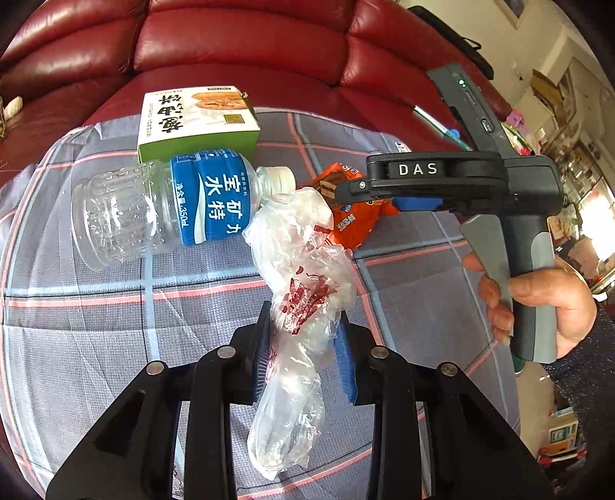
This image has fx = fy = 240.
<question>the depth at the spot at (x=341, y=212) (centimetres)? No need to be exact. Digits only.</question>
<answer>21</answer>
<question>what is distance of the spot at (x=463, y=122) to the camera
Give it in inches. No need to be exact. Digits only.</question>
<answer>4</answer>
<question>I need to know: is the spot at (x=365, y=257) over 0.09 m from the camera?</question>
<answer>Yes.</answer>
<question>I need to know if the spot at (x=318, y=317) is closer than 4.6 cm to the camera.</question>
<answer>No.</answer>
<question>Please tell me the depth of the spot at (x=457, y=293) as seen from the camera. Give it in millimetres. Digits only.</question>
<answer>229</answer>
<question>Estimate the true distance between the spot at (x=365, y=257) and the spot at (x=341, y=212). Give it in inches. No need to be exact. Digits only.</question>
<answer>2</answer>
